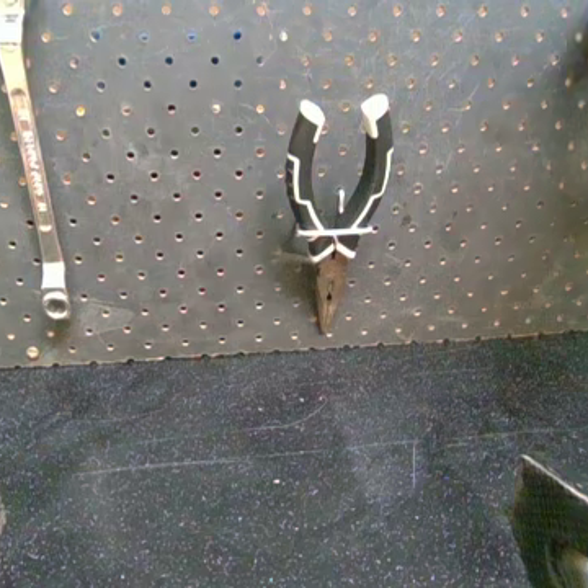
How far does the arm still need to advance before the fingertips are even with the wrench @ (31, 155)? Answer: 23.1 cm
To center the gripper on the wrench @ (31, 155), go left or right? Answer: left
